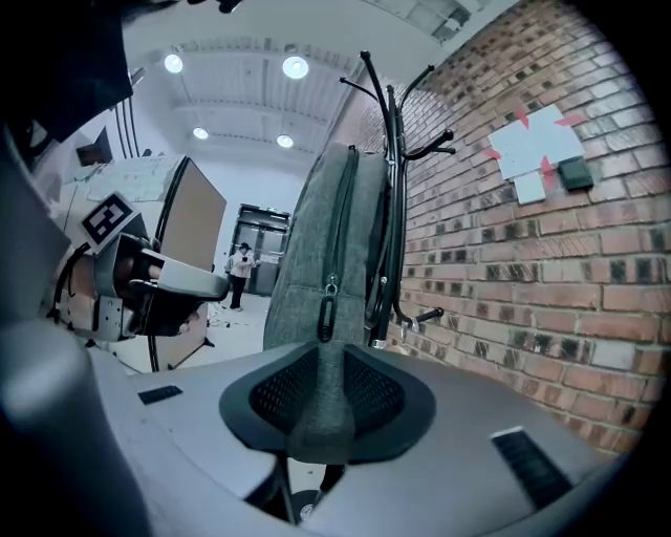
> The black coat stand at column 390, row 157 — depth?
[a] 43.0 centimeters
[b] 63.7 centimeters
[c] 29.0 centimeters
c
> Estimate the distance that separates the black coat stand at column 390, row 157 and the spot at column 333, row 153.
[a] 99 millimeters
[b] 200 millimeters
b
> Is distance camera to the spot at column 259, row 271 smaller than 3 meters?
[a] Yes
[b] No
b
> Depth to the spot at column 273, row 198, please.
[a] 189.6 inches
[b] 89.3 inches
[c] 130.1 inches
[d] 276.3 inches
a
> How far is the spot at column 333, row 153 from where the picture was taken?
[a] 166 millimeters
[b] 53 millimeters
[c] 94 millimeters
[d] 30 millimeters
a
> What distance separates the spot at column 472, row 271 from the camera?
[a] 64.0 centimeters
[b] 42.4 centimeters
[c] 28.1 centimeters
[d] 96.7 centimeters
b
